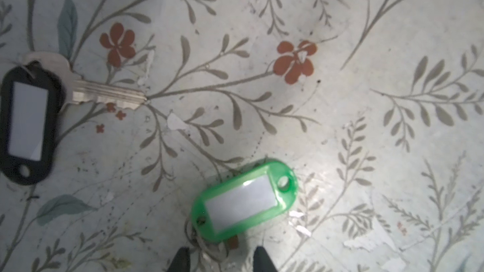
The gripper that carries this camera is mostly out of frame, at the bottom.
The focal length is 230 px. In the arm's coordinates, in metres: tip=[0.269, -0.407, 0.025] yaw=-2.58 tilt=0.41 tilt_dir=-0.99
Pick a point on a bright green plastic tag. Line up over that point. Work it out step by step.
Bright green plastic tag: pixel (256, 196)
Where the gripper would land: (217, 246)
Gap right in the image ≈ 0.017 m
Gap up in the image ≈ 0.023 m
Image right, in the arm's axes = (cos(yaw), sin(yaw)) = (cos(-2.58), sin(-2.58)) = (-0.846, -0.533)
Image up, in the arm's axes = (-sin(yaw), cos(yaw)) = (0.533, -0.846)
Move = gap right × image right + gap up × image up = 0.017 × (-0.846, -0.533) + 0.023 × (0.533, -0.846) = (-0.002, -0.029) m
Target = tip + move = (0.269, -0.407) + (-0.002, -0.029) = (0.267, -0.436) m
Distance to move = √((-0.002)² + (-0.029)²) = 0.029 m
Already lined up (within 0.02 m)? 0.029 ≥ 0.02, so no
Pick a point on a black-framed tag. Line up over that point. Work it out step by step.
Black-framed tag: pixel (33, 96)
Where the gripper would land: (217, 246)
Gap right in the image ≈ -0.076 m
Gap up in the image ≈ 0.065 m
Image right, in the arm's axes = (cos(yaw), sin(yaw)) = (cos(-2.58), sin(-2.58)) = (-0.846, -0.533)
Image up, in the arm's axes = (-sin(yaw), cos(yaw)) = (0.533, -0.846)
Move = gap right × image right + gap up × image up = -0.076 × (-0.846, -0.533) + 0.065 × (0.533, -0.846) = (0.099, -0.014) m
Target = tip + move = (0.269, -0.407) + (0.099, -0.014) = (0.368, -0.421) m
Distance to move = √(0.099² + (-0.014)²) = 0.100 m
Already lined up (within 0.02 m)? 0.100 ≥ 0.02, so no
